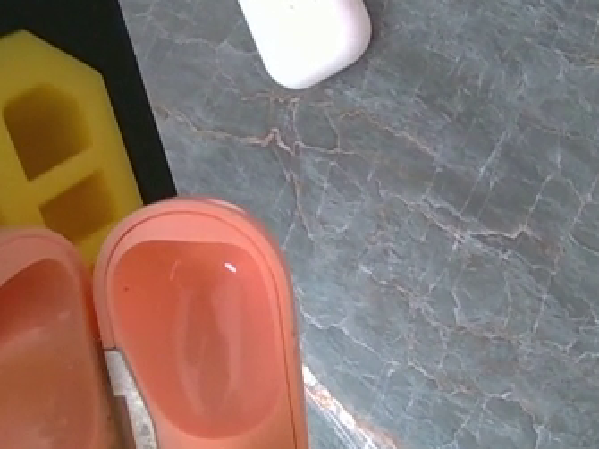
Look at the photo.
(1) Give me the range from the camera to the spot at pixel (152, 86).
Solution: The z-distance from the camera to the spot at pixel (152, 86) is 0.316 metres.
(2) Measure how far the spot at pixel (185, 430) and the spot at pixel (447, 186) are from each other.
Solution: As the crow flies, the spot at pixel (185, 430) to the spot at pixel (447, 186) is 0.190 metres.
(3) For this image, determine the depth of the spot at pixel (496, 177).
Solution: Measured from the camera, the spot at pixel (496, 177) is 0.248 metres away.
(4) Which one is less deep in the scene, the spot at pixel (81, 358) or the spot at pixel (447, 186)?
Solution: Weighing the spot at pixel (81, 358) against the spot at pixel (447, 186) for camera distance, the nearer is the spot at pixel (81, 358).
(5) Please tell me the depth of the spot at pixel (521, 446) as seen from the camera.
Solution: From the viewpoint of this photo, the spot at pixel (521, 446) is 0.245 metres away.
